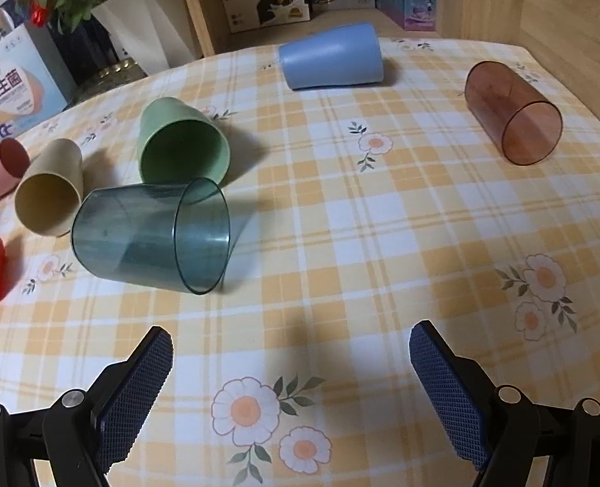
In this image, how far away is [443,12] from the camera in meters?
0.439

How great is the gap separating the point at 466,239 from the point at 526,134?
0.123 meters

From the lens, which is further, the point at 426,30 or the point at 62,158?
the point at 426,30

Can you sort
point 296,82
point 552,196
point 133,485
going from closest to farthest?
point 133,485
point 552,196
point 296,82

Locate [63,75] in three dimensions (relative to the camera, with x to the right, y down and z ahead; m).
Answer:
(-0.509, -0.367, 0.499)

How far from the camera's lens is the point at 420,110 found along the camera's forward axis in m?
0.297

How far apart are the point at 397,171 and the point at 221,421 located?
0.217 m

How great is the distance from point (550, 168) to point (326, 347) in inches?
10.46

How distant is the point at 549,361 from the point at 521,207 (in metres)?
0.123

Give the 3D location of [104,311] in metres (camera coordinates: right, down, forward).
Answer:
(-0.142, 0.050, 0.204)

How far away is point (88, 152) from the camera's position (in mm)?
338

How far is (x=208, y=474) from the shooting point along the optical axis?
139mm

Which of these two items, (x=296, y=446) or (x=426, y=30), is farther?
(x=426, y=30)

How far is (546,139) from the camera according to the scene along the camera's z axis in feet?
0.714

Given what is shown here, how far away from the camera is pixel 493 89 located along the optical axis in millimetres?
229

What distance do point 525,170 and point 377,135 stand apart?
143 mm

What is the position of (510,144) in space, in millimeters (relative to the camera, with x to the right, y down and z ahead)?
(181, -84, 229)

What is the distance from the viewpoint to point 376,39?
0.906 feet

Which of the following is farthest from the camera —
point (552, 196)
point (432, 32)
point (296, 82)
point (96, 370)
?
point (432, 32)

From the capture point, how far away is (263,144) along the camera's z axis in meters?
0.287

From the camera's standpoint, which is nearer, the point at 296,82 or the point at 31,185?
the point at 31,185

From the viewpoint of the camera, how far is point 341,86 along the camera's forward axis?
33.7 cm

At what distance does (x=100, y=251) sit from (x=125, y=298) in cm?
5.1
